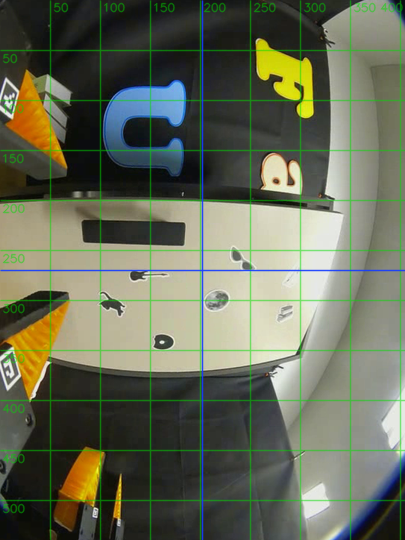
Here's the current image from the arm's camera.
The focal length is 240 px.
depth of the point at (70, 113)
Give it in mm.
Looks like 567 millimetres.
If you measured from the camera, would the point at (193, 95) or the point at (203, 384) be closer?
The point at (193, 95) is nearer.
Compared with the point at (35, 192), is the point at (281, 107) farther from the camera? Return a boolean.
True
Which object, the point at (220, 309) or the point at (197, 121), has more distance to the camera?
The point at (197, 121) is the more distant one.
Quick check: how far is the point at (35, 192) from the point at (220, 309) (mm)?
Straight line: 438 millimetres.
